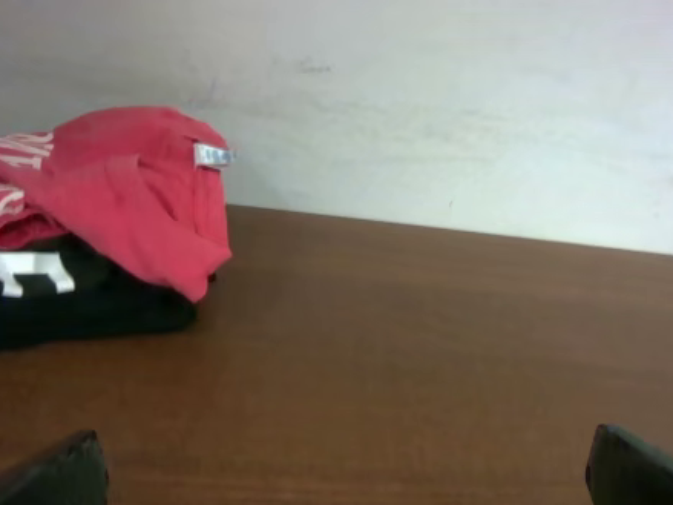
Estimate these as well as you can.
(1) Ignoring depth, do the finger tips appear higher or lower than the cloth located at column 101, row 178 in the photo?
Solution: lower
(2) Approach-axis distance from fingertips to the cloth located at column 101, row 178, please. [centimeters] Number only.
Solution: 26.3
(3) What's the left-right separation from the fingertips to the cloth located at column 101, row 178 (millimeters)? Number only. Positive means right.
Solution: -171
